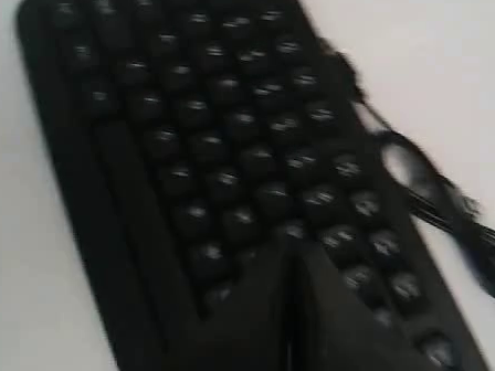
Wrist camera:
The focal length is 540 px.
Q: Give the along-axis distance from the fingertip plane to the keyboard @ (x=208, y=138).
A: Something like 139 millimeters.
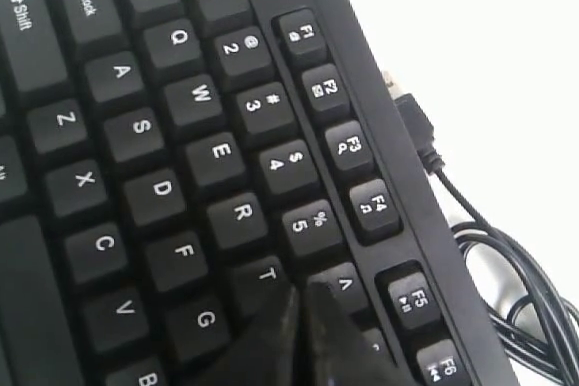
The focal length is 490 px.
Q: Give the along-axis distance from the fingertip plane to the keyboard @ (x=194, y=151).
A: Something like 37 millimeters.
